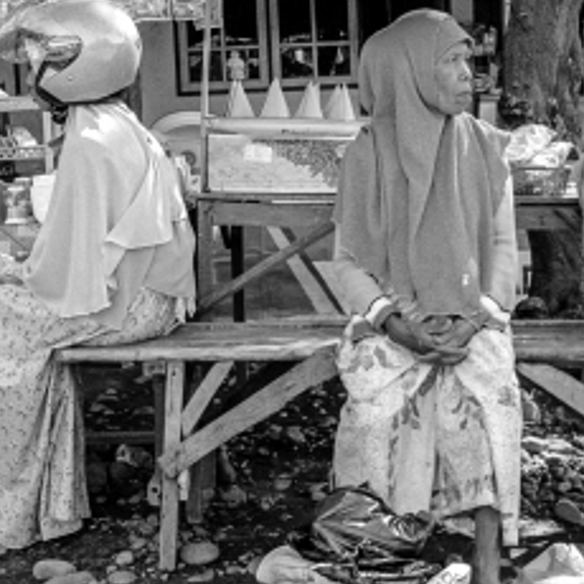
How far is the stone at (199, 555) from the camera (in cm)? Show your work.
Opposite edges: (179, 555), (220, 551)
True span ≈ 14.3 cm
Span in the image = sqrt((220 - 179)^2 + (555 - 551)^2) = 41 px
Focal length ≈ 1310 px
Depth = focal length * true span / span in the image = 1310 * 14.3 / 41 = 456.9 cm
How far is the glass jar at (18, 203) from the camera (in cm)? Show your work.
Opposite edges: (17, 178), (19, 223)
True span ≈ 18.2 cm
Span in the image = sqrt((19 - 17)^2 + (223 - 178)^2) = 45 px
Depth = focal length * true span / span in the image = 1310 * 18.2 / 45 = 529.8 cm
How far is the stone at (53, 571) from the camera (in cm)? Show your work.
Opposite edges: (32, 575), (73, 564)
True span ≈ 14.5 cm
Span in the image = sqrt((73 - 32)^2 + (575 - 564)^2) = 42 px
Depth = focal length * true span / span in the image = 1310 * 14.5 / 42 = 452.3 cm
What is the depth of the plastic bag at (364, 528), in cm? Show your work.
Opposite edges: (316, 508), (415, 554)
True span ≈ 30.8 cm
Span in the image = sqrt((415 - 316)^2 + (554 - 508)^2) = 109 px
Depth = focal length * true span / span in the image = 1310 * 30.8 / 109 = 370.2 cm
